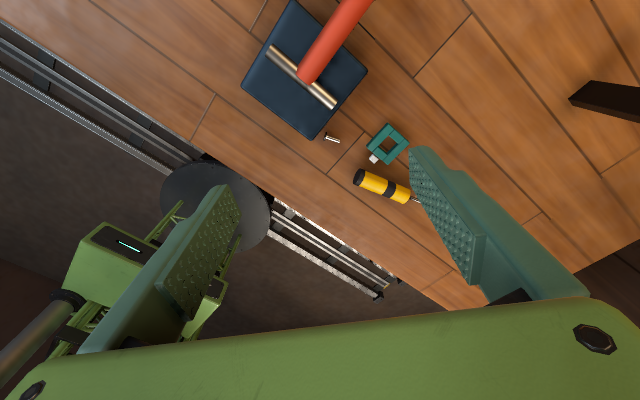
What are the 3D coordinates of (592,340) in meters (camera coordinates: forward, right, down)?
(0.036, 0.038, 0.019)

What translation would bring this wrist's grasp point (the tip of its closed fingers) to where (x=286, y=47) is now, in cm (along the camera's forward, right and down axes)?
(22.0, -4.6, -20.5)

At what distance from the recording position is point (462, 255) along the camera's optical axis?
0.086m

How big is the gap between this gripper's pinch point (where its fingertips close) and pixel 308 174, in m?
0.414

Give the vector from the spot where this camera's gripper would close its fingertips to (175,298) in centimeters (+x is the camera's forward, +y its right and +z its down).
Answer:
(-5.5, -5.0, 4.4)

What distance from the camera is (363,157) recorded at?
53.4cm

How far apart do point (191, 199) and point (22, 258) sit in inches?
61.42

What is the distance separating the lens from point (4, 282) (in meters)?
1.656

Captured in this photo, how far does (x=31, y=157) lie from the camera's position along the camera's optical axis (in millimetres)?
1336

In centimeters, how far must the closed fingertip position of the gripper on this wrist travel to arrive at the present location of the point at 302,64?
28.7

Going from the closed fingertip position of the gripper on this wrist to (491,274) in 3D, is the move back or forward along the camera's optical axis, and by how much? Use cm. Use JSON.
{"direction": "back", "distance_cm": 7.1}

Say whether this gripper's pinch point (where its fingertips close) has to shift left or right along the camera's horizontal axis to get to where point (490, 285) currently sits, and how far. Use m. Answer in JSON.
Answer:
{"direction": "right", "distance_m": 0.051}

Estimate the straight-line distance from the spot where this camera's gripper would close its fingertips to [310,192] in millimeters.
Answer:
434

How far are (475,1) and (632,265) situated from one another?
186.8 centimetres

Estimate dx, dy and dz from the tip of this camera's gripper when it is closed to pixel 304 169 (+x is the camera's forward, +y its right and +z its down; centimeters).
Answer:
(40.5, -3.2, -5.5)

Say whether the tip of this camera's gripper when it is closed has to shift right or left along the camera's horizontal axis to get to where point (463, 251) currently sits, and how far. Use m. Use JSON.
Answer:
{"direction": "right", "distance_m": 0.047}

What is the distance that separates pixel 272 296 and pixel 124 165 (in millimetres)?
1213

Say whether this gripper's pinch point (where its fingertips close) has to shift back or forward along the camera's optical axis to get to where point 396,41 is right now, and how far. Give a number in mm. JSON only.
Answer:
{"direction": "forward", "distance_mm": 281}

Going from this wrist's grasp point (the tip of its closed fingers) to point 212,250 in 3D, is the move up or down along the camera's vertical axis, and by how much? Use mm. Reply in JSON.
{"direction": "down", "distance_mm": 32}

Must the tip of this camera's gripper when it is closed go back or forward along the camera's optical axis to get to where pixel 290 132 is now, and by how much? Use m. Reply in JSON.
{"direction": "forward", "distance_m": 0.364}
